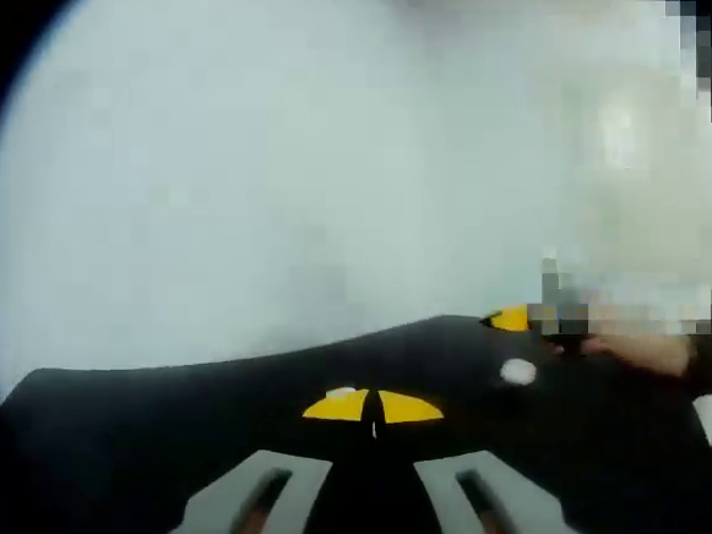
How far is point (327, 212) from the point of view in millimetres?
565

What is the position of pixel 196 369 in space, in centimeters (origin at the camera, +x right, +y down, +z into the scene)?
(-26.7, 16.6, 34.5)

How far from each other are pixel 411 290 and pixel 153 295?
0.658 meters

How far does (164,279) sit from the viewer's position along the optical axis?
34.3 centimetres

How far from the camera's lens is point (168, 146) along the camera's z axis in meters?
0.329

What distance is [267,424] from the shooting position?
22.7 centimetres

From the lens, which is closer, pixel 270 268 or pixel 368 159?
pixel 270 268

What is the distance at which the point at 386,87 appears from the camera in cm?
69.1

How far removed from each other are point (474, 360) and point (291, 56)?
0.790 metres

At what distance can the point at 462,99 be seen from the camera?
2.774 feet

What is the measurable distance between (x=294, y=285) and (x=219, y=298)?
15.6 centimetres

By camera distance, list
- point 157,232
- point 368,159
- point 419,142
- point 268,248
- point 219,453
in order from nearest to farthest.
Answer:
1. point 219,453
2. point 157,232
3. point 268,248
4. point 368,159
5. point 419,142

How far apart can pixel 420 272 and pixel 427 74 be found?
862mm

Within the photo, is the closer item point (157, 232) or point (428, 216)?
point (157, 232)

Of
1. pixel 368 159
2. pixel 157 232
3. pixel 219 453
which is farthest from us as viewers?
pixel 368 159

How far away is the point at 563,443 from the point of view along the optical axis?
0.138m

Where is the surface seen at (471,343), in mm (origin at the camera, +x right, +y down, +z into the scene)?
(254, 170, 516)

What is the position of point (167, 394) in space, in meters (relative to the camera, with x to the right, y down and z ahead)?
(-0.251, 0.164, 0.240)

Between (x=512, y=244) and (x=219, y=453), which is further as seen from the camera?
(x=512, y=244)

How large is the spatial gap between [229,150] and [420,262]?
2.033 feet

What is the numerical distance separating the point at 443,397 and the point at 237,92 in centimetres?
64.6

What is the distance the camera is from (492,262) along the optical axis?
81.3cm

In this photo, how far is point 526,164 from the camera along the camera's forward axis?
2.252 ft
